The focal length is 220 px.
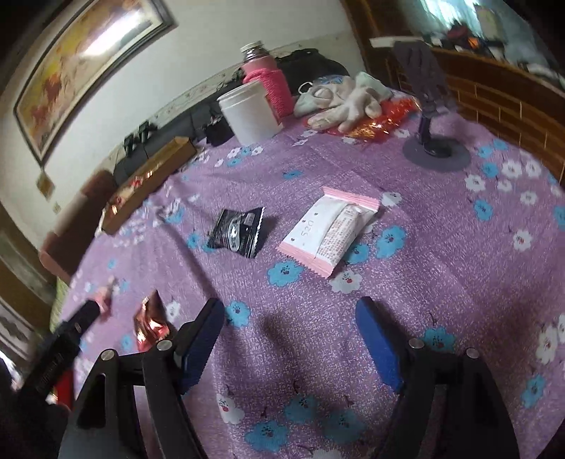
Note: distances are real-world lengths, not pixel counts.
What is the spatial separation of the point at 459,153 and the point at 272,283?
231 millimetres

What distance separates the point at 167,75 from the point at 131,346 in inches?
67.77

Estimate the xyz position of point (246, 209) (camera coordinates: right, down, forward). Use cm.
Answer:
(-4.5, -3.6, 22.8)

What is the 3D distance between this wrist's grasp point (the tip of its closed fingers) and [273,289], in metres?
0.024

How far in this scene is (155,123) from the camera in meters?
1.240

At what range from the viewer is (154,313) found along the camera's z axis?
0.170 metres

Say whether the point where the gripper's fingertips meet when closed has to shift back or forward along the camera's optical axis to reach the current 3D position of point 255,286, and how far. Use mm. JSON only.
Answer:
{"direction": "forward", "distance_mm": 28}

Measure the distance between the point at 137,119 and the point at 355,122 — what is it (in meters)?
1.746

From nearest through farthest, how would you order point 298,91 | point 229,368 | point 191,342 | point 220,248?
point 191,342, point 229,368, point 220,248, point 298,91

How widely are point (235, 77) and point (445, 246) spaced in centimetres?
159.5

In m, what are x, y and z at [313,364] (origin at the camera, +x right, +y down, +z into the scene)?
(0.014, 0.068, 0.108)

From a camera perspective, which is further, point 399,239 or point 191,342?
point 399,239

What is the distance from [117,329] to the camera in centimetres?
18.4

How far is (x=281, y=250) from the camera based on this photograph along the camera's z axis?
0.169m

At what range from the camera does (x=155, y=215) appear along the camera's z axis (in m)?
0.294

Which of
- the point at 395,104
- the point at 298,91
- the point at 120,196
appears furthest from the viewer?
the point at 298,91

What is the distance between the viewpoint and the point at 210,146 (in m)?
0.454

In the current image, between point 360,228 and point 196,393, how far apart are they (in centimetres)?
16.7

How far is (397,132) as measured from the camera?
219 mm

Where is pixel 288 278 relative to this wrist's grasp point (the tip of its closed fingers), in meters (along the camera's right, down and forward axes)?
(-0.001, -0.012, 0.022)

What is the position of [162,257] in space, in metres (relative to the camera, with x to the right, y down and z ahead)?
(-0.147, 0.017, 0.224)

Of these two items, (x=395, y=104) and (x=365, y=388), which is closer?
(x=365, y=388)

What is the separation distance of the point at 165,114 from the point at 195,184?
4.765ft

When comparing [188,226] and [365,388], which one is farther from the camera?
[188,226]

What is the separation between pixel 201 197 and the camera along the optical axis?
0.917ft

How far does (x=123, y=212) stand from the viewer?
39.0 centimetres

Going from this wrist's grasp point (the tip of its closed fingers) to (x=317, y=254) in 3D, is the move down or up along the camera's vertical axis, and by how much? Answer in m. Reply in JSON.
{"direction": "up", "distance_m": 0.029}
